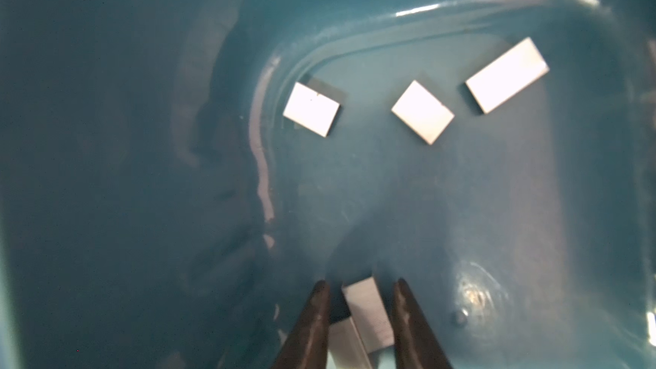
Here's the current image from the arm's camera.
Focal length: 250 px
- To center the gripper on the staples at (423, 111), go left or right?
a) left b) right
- b
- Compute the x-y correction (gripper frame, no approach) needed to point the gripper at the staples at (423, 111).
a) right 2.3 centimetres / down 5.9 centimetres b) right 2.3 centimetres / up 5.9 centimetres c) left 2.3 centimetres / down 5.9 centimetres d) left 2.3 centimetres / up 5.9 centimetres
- b
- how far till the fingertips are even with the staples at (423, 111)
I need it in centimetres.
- 2.2 centimetres
